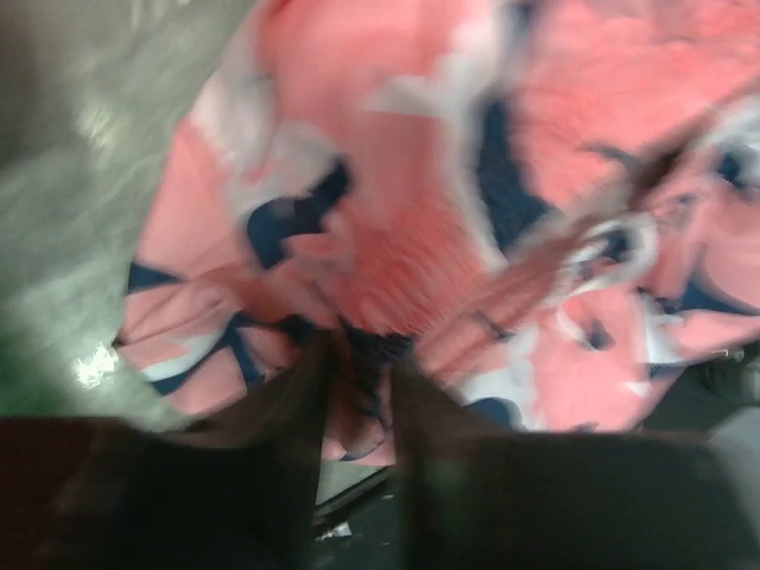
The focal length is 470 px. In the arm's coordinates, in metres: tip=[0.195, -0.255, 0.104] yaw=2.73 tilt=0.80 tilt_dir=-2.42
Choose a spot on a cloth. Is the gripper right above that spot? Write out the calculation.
Cloth: at (397, 177)
Spot straight below the gripper: (359, 343)
Offset right in the picture ~ -0.001 m
Offset up in the picture ~ 0.051 m
Picture right, in the arm's axes = (cos(yaw), sin(yaw)) = (cos(2.73), sin(2.73)) = (-0.916, 0.400)
Picture up, in the arm's axes = (-sin(yaw), cos(yaw)) = (-0.400, -0.916)
Move = offset right * picture right + offset up * picture up = -0.001 * (-0.916, 0.400) + 0.051 * (-0.400, -0.916) = (-0.019, -0.047) m
Target = tip + move = (0.195, -0.255) + (-0.019, -0.047) = (0.176, -0.302) m
Distance to move = sqrt((-0.019)**2 + (-0.047)**2) = 0.051 m
Lined up (within 0.02 m)? 0.051 >= 0.02, so no
